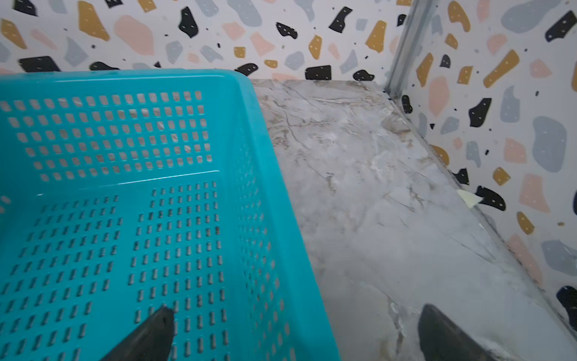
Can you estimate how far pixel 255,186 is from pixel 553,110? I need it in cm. 34.1
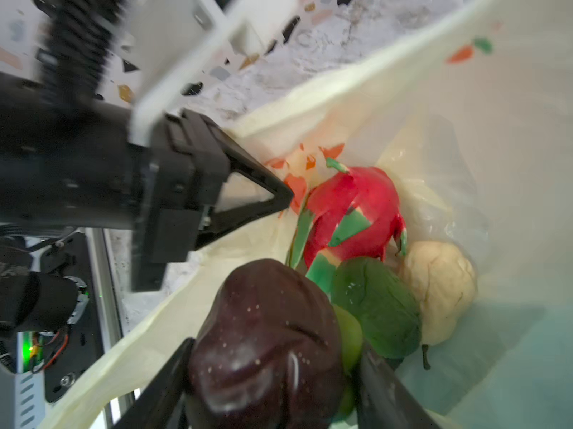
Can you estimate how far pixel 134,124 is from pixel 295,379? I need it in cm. 9.9
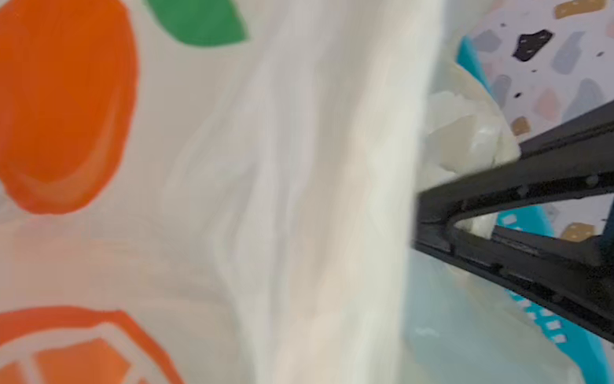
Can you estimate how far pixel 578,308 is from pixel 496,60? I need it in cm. 68.4
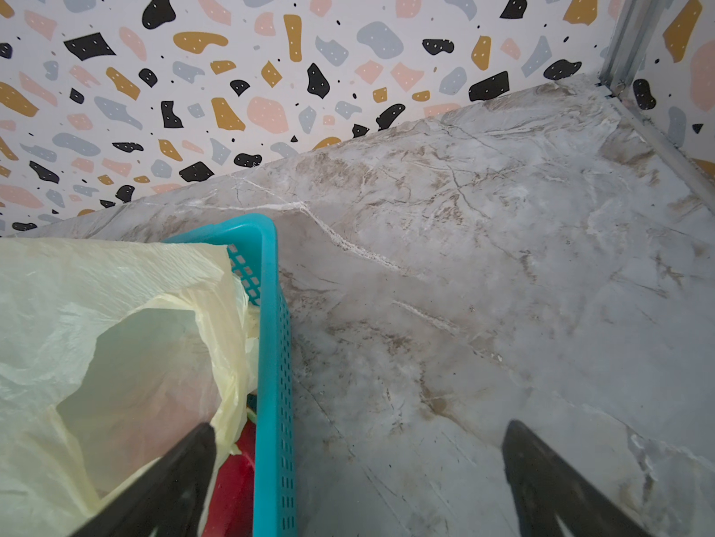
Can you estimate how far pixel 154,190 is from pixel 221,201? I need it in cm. 18.5
